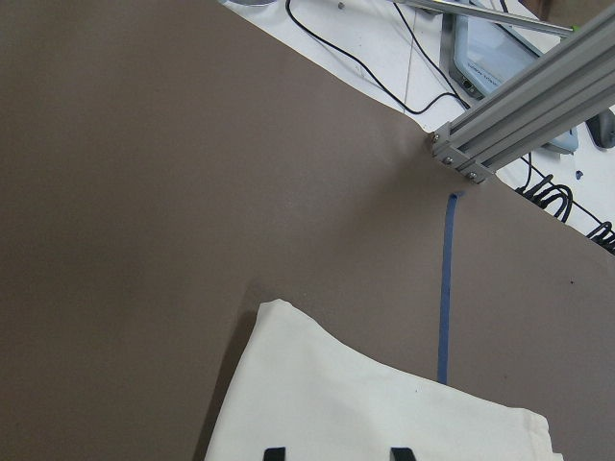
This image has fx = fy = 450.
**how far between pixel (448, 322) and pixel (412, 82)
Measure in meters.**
0.423 m

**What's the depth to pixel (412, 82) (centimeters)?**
67.0 cm

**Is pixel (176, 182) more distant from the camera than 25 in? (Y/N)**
N

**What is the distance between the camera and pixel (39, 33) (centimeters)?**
28.6 cm

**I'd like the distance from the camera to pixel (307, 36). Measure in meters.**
0.587 m

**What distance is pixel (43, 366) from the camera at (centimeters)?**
22.3 cm

